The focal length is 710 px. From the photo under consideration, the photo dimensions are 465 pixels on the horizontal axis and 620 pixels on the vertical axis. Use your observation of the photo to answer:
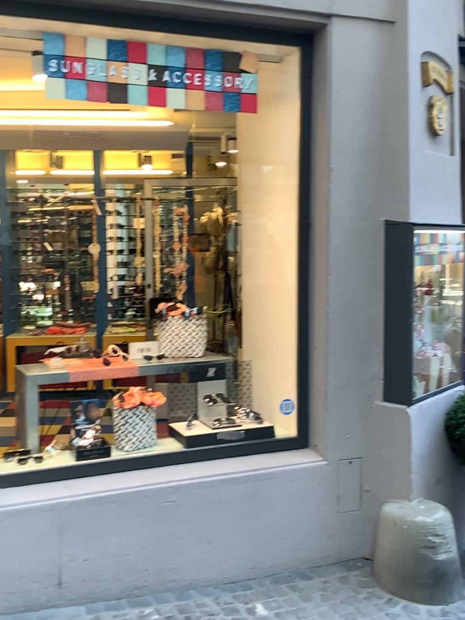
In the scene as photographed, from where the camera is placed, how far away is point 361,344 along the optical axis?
3865 millimetres

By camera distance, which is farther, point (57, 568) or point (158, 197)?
point (158, 197)

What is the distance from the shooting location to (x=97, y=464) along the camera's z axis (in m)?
3.52

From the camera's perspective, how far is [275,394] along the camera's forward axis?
421 cm

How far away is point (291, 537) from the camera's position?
3820 mm

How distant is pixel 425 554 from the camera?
3.57 meters

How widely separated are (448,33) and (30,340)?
2.99m

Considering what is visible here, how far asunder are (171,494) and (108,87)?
6.52 feet

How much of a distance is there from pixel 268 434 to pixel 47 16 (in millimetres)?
2408

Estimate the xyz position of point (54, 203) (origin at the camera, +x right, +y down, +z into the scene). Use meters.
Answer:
(-0.97, -0.58, 3.84)

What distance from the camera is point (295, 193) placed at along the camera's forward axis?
3.83 meters

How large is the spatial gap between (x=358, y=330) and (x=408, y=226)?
607mm

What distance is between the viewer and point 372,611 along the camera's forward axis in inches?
136

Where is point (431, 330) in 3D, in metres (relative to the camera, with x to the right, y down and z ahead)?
(1.18, 0.12, 4.25)

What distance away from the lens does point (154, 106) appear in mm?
3455

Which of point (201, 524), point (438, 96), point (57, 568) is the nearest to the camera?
point (57, 568)

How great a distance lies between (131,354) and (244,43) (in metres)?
1.81

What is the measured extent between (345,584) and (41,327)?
209 centimetres

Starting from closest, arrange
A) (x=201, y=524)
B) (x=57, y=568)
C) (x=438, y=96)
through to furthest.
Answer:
(x=57, y=568), (x=201, y=524), (x=438, y=96)

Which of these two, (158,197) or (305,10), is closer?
(305,10)

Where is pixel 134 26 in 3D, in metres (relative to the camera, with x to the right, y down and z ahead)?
(-0.47, -1.35, 3.36)

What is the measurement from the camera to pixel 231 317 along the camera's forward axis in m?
4.48
